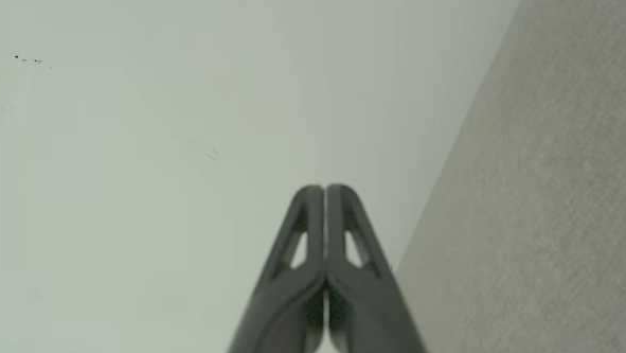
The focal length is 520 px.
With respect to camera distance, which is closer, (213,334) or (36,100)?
(36,100)

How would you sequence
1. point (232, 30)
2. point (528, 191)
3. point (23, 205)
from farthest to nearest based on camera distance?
point (23, 205)
point (232, 30)
point (528, 191)

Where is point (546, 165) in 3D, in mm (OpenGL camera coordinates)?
(130, 6, -288)

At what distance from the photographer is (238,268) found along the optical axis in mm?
873

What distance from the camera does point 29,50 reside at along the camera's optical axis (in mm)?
666

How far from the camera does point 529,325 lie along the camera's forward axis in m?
0.271

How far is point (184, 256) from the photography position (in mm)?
862

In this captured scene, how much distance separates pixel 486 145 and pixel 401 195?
390 millimetres

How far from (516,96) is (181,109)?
1.564 ft

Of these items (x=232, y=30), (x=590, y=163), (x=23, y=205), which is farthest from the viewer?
(x=23, y=205)

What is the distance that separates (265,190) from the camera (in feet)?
2.530

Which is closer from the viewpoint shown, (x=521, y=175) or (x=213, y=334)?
(x=521, y=175)

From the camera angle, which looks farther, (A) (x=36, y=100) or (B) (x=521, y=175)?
(A) (x=36, y=100)

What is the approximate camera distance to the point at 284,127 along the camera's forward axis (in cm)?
70.7

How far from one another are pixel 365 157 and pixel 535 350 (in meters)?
0.481

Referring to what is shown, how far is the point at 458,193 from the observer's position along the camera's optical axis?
1.361ft

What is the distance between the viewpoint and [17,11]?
63.7 cm

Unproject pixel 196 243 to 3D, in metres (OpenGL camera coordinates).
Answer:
(-0.188, -0.107, -0.843)

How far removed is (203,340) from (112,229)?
0.973 feet

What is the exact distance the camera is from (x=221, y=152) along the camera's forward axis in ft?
2.416

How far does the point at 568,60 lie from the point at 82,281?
865 millimetres

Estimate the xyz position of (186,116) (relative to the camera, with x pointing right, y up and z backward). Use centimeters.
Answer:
(-17.0, 8.3, -70.7)

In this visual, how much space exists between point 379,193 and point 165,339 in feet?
1.730
